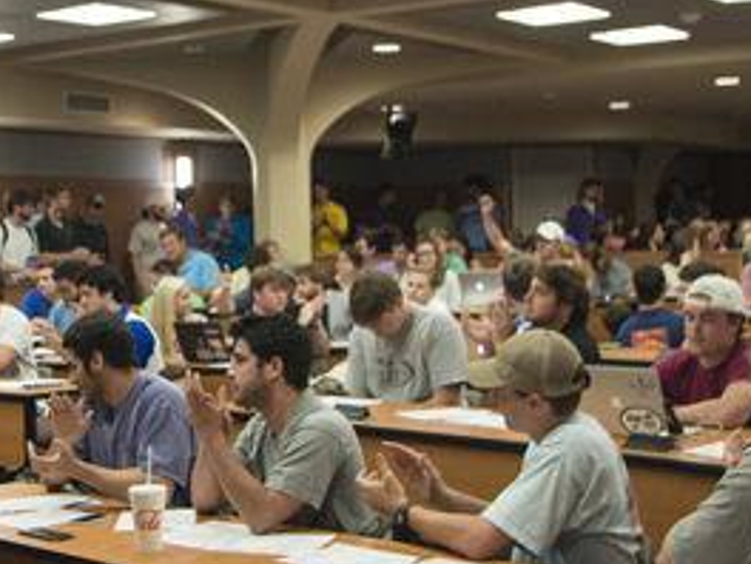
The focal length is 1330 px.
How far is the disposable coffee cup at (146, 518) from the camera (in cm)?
344.9
